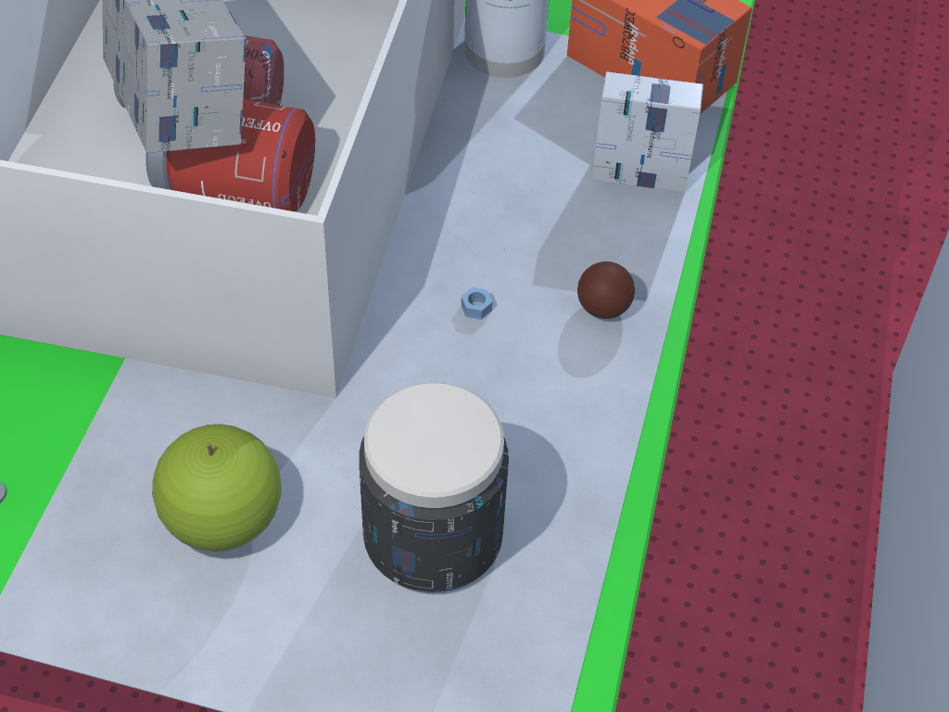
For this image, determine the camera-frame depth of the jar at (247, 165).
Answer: 107.1 cm
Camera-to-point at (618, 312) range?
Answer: 106.1 cm
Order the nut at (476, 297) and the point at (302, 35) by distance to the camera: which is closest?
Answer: the nut at (476, 297)
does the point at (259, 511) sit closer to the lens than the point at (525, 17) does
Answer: yep
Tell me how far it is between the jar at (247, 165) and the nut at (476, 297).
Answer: 18.3 cm
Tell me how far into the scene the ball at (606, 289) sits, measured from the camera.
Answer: 105.1 cm
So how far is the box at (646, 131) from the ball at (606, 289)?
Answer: 13.8 cm
